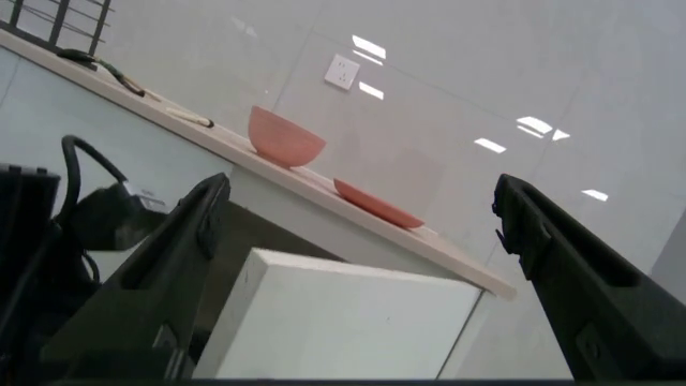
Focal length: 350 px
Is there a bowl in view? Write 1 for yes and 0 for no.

1

